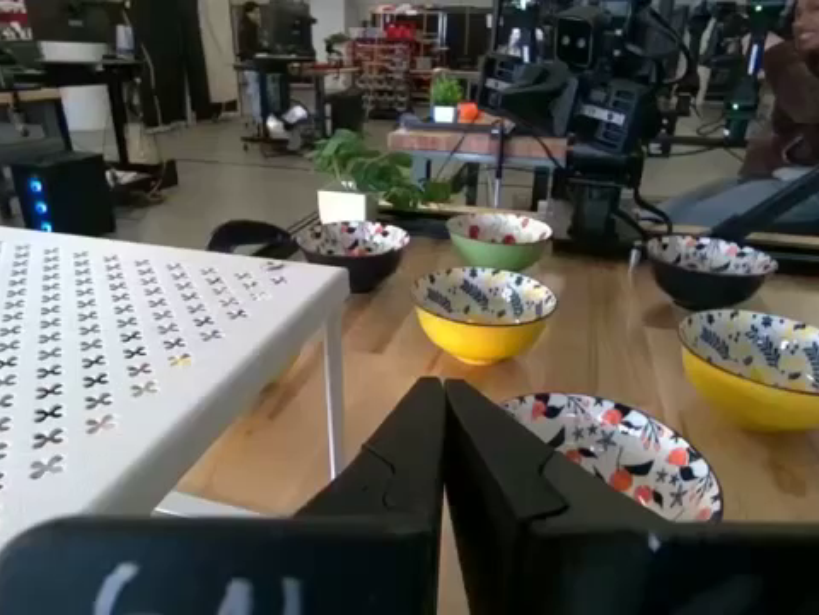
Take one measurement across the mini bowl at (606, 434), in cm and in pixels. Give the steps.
Physical span ≈ 10.7 cm
Edges: (538, 393), (722, 508)
Span in the image = √((722 - 538)² + (508 - 393)²) = 217 px
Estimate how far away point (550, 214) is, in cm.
80.5
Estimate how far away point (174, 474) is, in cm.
13.2
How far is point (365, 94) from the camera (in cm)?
476.6
